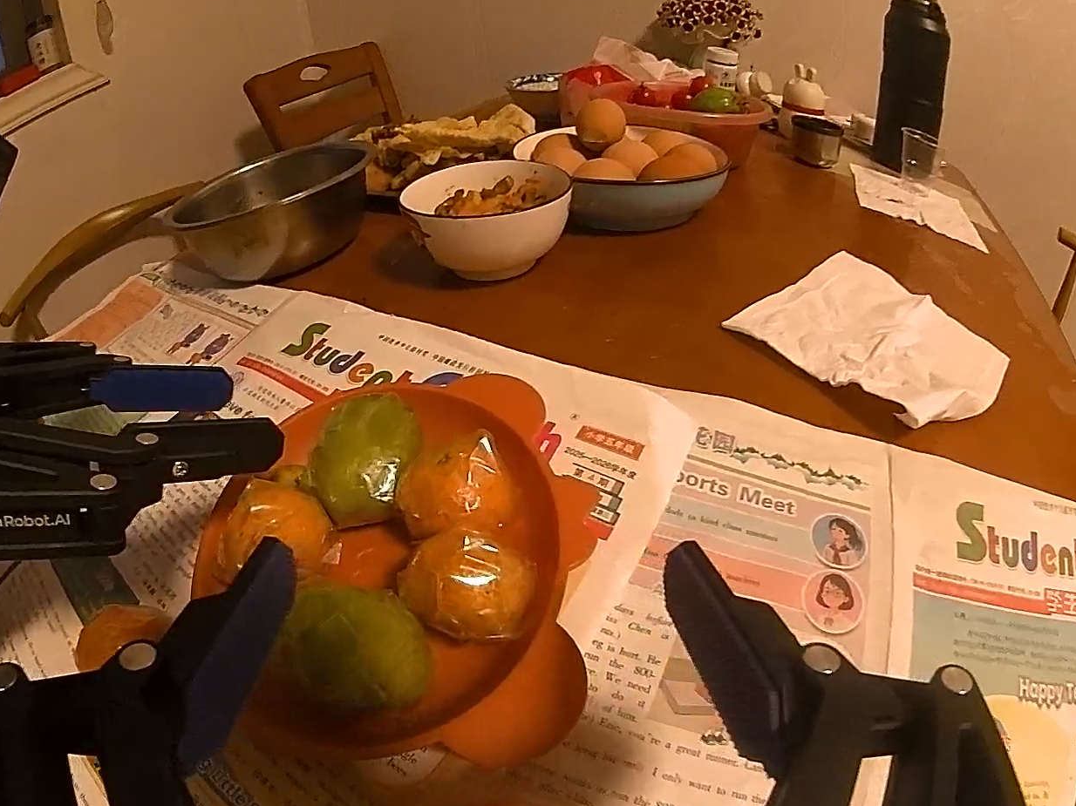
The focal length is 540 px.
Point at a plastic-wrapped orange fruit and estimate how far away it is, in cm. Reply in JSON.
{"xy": [458, 484], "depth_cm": 17.4}
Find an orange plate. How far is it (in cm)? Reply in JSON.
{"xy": [507, 700], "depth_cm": 13.0}
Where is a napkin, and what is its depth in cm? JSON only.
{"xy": [845, 321], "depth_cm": 27.3}
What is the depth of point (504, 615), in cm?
14.6
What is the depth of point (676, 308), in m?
0.304
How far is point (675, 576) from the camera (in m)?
0.100
